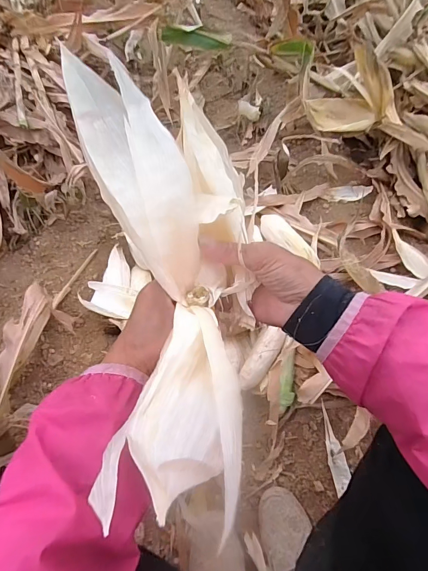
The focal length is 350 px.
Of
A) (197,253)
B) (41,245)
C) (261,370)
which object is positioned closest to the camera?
(197,253)

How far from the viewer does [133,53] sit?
182.1cm

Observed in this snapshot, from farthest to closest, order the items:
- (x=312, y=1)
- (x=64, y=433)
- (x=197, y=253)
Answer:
(x=312, y=1) > (x=197, y=253) > (x=64, y=433)

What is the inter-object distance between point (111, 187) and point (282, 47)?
115.4cm

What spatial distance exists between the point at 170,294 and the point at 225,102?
136.5 centimetres

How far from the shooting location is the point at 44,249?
917 millimetres

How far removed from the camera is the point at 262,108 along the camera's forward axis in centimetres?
117.5

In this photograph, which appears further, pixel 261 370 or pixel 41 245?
pixel 41 245

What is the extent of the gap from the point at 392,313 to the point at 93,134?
26.8cm

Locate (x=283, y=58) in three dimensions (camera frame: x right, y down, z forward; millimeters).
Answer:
(231, -748, 1162)

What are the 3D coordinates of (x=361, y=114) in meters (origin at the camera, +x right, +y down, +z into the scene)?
(0.406, -0.469, 0.967)

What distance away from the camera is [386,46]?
105.9 cm

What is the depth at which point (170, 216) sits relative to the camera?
0.274 meters

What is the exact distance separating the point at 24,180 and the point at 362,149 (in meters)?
1.094

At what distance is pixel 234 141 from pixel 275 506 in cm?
108.5

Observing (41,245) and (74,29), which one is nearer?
(41,245)

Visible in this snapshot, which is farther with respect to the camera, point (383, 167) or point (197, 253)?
point (383, 167)

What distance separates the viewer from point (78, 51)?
152.9cm

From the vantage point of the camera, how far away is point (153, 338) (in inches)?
11.63

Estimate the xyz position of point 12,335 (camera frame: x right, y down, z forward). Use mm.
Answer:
(-366, 91, 638)

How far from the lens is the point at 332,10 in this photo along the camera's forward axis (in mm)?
1665

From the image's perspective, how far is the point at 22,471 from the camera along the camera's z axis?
0.231 metres

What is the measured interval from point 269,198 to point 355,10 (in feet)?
3.926
